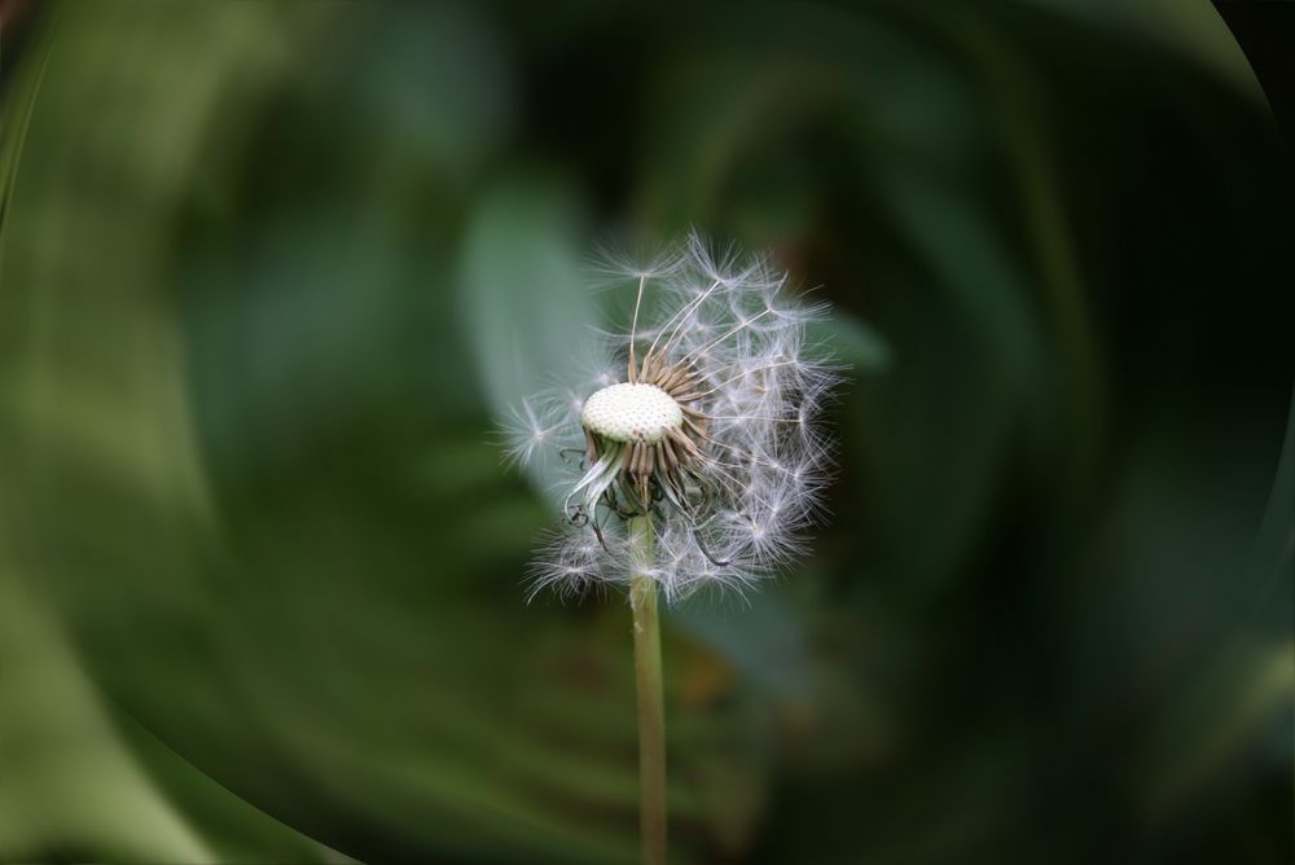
> Verify: width of the dandelion seed at <689, 429> > 2 cm? (Y/N)
Y
> Give the depth of the dandelion seed at <689, 429> relative to the camera.
Approximately 19.9 cm.
